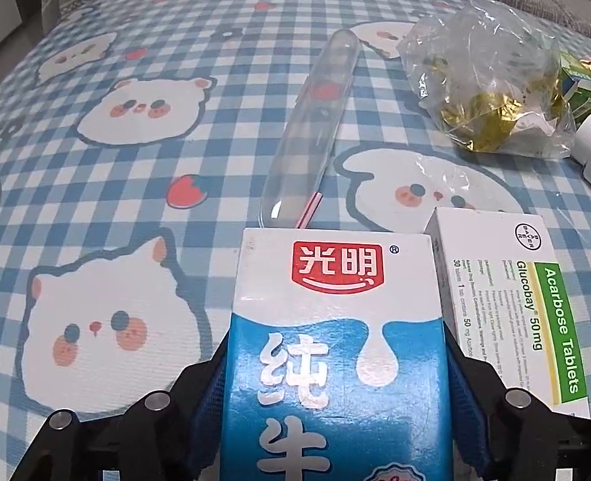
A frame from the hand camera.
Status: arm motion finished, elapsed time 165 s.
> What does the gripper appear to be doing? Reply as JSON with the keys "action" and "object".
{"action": "gripping", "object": "milk carton"}
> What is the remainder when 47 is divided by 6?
The remainder is 5.
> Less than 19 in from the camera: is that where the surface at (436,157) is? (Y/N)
Y.
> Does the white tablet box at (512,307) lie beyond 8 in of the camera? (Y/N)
N.
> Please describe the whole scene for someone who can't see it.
A black gripper is around a blue and white milk carton at a table covered with a blue and white checked cloth printed with cartoon animal faces. A box of Acarbose tablets stands to the right of the carton, and a long clear plastic item lies behind it. Crumpled clear plastic with some gold on it sits toward the back right.
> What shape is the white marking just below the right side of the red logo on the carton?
A white drip or droplet
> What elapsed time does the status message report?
The reported elapsed time is 165 s.
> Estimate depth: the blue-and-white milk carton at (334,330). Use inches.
4
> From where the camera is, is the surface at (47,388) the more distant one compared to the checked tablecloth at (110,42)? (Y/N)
N.
